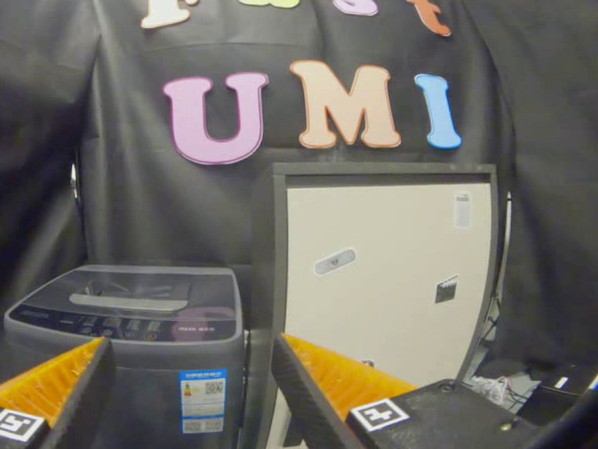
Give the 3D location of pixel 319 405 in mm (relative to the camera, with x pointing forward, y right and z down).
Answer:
(89, 11, 64)

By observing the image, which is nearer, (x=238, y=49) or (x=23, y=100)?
(x=23, y=100)

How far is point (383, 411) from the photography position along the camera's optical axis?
77 millimetres

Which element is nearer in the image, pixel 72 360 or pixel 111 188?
pixel 72 360

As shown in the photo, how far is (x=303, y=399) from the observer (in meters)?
0.102

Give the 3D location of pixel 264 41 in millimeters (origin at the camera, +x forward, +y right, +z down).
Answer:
(571, -41, -421)

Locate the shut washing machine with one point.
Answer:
(132, 354)

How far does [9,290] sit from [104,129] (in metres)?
0.393

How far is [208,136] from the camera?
1.889 feet

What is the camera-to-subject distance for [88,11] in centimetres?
46.6

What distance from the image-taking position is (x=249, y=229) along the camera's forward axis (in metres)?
0.596

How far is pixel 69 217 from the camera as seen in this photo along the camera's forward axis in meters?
0.485

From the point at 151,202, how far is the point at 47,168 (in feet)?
0.702

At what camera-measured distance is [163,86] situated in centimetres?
54.8

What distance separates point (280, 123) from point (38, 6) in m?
0.582

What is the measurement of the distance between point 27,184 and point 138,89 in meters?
0.307

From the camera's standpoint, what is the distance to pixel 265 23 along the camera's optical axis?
570 mm
